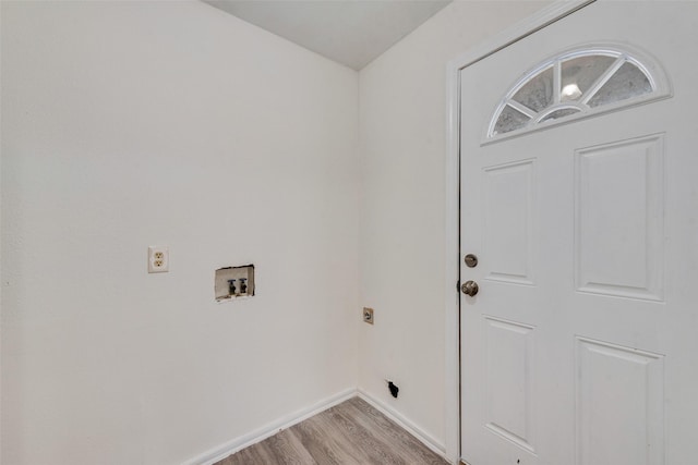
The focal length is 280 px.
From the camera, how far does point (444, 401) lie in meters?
1.45

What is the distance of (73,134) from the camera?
1.12m

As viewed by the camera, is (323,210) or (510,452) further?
(323,210)

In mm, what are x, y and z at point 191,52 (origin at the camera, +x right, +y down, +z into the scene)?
(-769, -878, 1376)

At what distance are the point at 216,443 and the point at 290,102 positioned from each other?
1.92 meters

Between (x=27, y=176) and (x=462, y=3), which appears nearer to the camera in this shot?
(x=27, y=176)

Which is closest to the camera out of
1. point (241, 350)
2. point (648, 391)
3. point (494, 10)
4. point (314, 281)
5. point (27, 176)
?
point (648, 391)

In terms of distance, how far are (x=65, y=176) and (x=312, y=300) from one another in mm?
1301

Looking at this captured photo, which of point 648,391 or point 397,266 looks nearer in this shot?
point 648,391

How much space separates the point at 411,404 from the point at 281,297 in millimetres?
974

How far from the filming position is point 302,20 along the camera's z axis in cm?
154

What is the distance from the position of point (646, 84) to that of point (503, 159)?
451 millimetres

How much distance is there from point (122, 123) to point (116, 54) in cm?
29

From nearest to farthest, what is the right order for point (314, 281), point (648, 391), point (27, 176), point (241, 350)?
point (648, 391), point (27, 176), point (241, 350), point (314, 281)

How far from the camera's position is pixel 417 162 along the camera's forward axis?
160cm

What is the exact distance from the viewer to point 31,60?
105 centimetres

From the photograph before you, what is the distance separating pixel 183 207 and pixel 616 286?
176cm

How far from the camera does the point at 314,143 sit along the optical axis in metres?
1.81

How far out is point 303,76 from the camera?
177cm

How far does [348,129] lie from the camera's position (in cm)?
198

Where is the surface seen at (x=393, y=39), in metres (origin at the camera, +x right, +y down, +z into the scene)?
(0.26, -1.16, 1.69)

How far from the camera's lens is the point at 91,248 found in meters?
1.15

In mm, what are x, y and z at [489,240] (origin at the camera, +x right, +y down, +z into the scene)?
(629, 34, 1266)
